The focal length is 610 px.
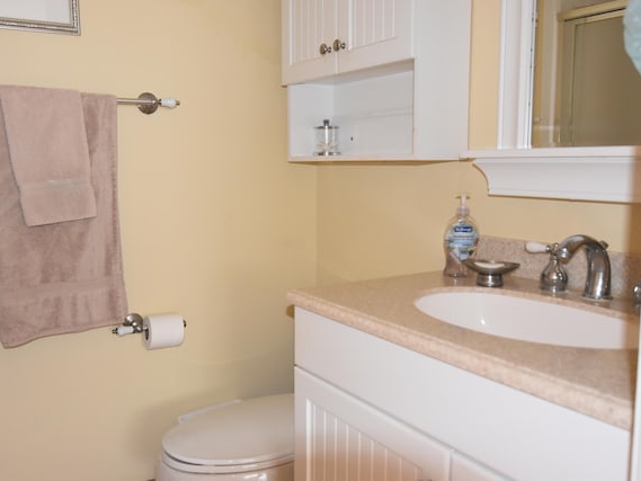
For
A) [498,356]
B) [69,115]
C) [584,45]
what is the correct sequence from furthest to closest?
[69,115] > [584,45] > [498,356]

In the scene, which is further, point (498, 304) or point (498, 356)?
point (498, 304)

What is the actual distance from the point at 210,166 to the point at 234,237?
0.84ft

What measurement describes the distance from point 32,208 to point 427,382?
3.72 ft

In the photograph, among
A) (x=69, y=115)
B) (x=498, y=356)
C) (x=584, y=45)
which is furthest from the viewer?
(x=69, y=115)

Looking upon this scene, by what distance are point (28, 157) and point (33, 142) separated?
42mm

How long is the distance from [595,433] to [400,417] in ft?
1.30

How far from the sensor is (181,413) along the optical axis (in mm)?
2042

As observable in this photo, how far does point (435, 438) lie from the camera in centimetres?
106

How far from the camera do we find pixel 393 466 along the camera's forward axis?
1.15 meters

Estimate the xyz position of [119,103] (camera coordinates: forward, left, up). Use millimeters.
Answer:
(1808, 598, 410)

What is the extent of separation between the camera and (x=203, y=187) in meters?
2.00

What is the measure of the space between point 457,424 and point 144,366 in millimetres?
1243

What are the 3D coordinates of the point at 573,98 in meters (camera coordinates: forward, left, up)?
(1.33, -0.55, 0.31)

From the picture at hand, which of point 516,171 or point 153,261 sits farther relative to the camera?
point 153,261

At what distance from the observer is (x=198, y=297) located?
6.67 ft

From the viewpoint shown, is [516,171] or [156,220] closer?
[516,171]

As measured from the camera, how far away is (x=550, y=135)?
54.3 inches

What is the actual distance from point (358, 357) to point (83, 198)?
3.05 ft

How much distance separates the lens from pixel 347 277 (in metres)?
2.14

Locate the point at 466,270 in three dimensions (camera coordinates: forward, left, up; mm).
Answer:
(1573, -374, -78)

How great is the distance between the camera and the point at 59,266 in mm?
1706

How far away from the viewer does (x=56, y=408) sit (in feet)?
5.97
